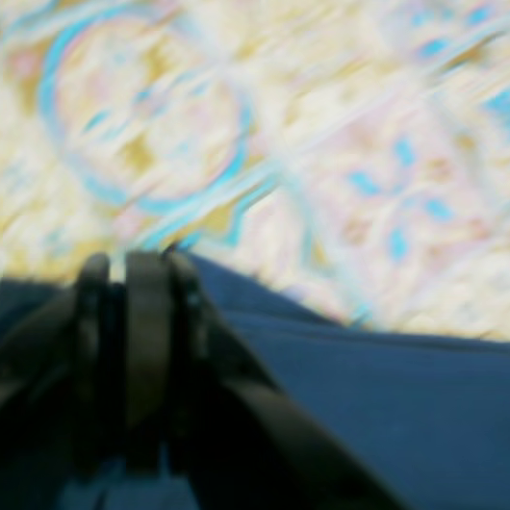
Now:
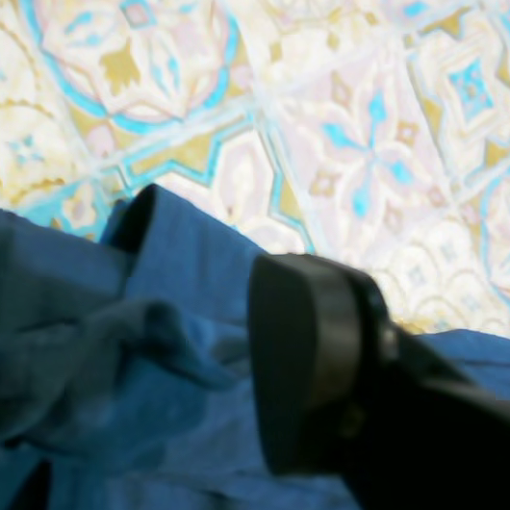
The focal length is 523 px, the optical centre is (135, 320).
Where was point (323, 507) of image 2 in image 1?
out of view
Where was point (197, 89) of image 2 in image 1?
[214, 163]
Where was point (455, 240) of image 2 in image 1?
[507, 271]
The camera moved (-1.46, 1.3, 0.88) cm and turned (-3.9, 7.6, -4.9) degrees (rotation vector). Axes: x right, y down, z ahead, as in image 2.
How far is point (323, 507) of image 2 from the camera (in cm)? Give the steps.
In image 1: out of view, so can't triangulate
Depth by eye ≈ 18.3 cm
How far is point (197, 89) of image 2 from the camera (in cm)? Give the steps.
In image 1: (214, 163)
Lens distortion: small
Corrected for the turn = (214, 163) rotated by (3.9, -7.6, 4.9) degrees = (160, 130)
Shift in y = 130 − 89 = 41 px
Pixels from centre = 130 − 320 = -190 px
Depth = (focal length × move down − pixels from centre × move ahead) / shift = (523 × 1.3 − (-190) × 0.88) / 41 = (679.9 − (-167.2)) / 41 = 847.1 / 41 = 20.7 cm
